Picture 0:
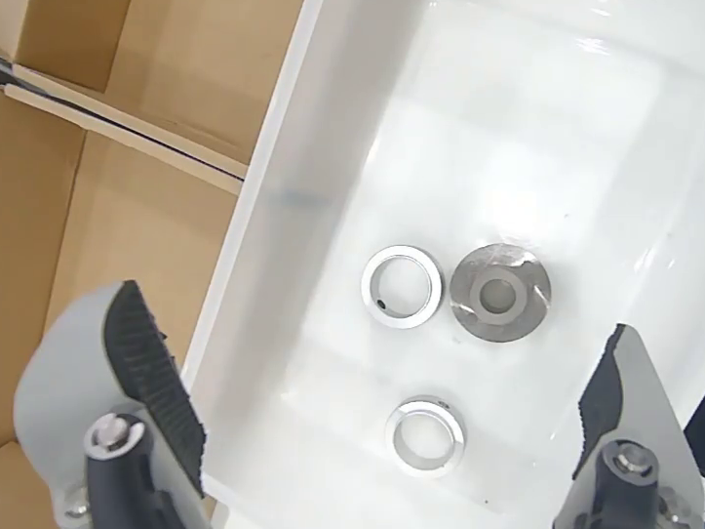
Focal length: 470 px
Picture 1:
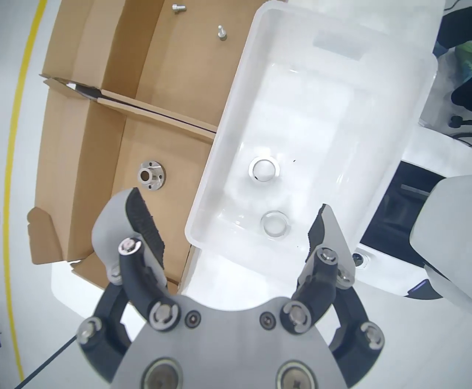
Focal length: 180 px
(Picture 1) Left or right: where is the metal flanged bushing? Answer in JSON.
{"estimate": "left"}
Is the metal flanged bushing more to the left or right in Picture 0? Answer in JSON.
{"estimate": "right"}
